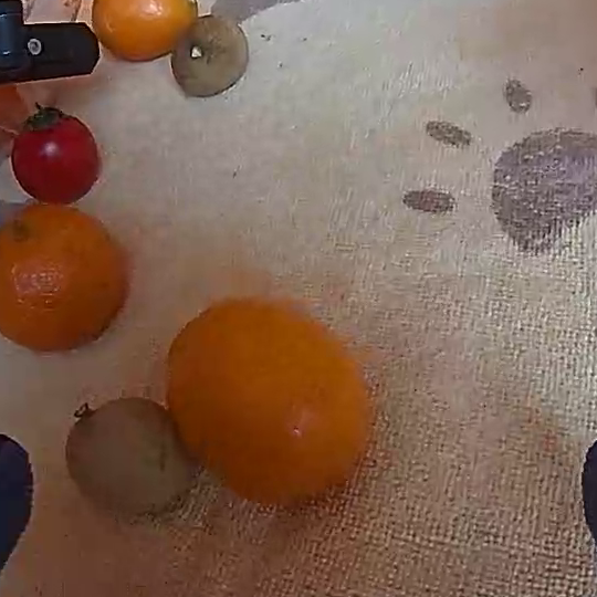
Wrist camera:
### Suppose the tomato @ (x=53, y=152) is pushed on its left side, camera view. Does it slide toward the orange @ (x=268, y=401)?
yes

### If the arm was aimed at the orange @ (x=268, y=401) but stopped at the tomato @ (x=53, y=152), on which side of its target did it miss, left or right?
left

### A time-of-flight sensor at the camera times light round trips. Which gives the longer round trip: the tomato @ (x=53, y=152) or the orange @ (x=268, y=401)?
the tomato

